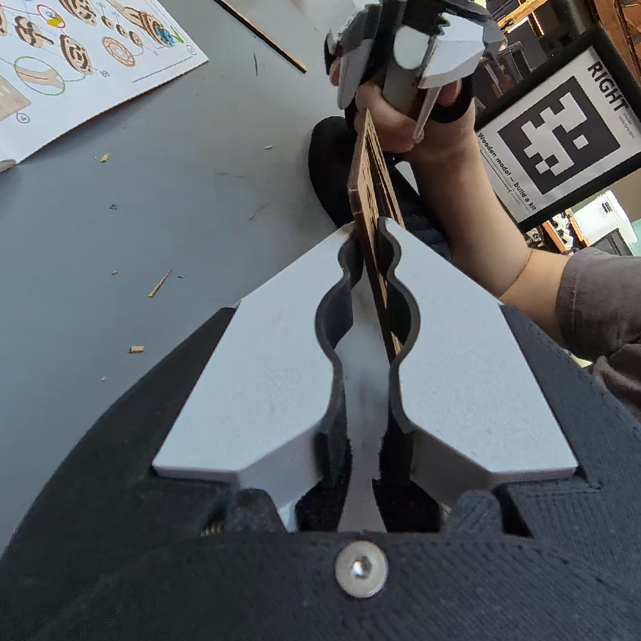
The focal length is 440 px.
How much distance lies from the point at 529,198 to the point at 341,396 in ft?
2.787

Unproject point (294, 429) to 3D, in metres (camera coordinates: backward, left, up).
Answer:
(-0.074, 0.003, -0.017)

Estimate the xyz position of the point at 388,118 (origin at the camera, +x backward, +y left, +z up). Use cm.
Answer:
(-26.7, -4.5, 13.1)

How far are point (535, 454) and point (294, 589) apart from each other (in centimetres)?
3.8

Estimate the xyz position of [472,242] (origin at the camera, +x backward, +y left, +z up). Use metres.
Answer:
(-0.393, -0.145, 0.074)

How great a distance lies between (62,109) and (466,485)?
0.178m

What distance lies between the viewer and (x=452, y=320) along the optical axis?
3.53 inches

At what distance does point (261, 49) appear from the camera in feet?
1.034

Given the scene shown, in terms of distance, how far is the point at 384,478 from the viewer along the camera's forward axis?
225 mm

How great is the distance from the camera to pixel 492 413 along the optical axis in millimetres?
72

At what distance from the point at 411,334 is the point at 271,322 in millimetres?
29

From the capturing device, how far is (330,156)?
0.298m

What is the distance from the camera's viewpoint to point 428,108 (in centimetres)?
21.5

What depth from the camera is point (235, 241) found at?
0.703ft

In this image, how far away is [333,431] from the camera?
0.075m

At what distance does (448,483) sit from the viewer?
70mm
